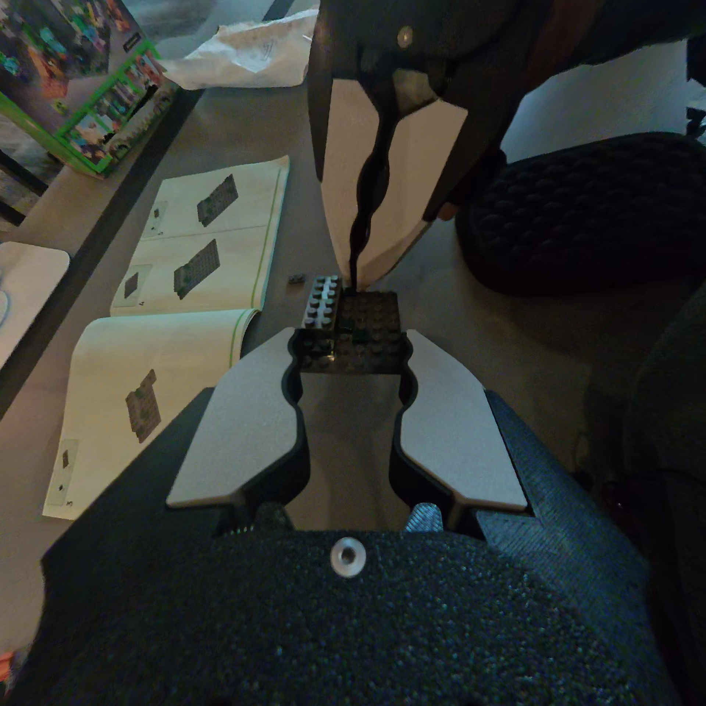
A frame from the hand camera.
From the lens, point (x=620, y=321) is about twenty-one centimetres away.
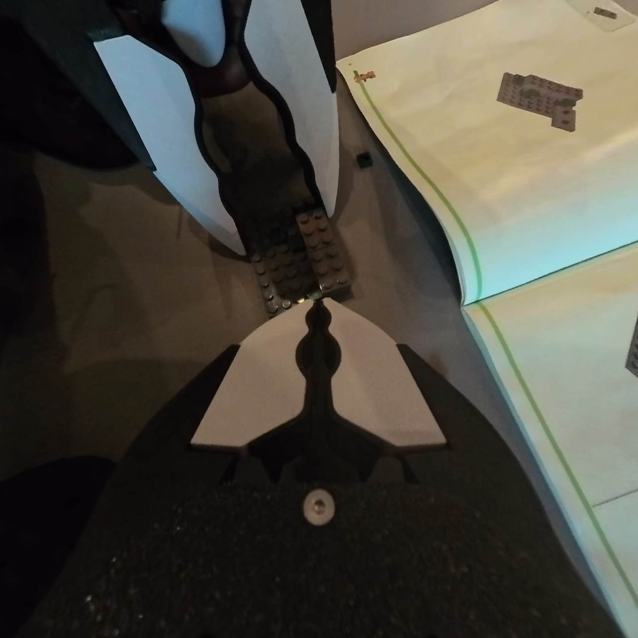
From the lens, point (x=48, y=67) is about eighteen centimetres away.
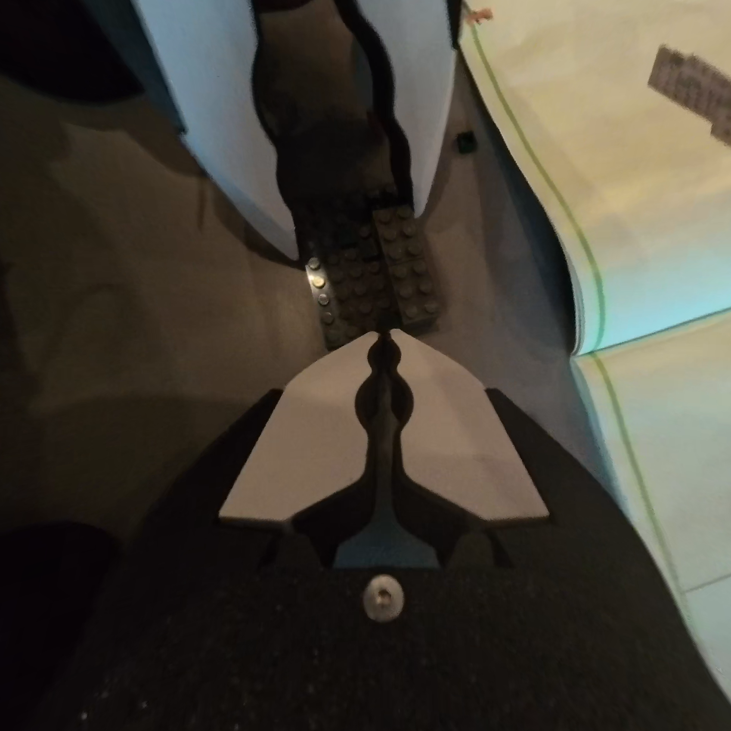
From the lens, point (x=422, y=177) is about thirteen centimetres away.
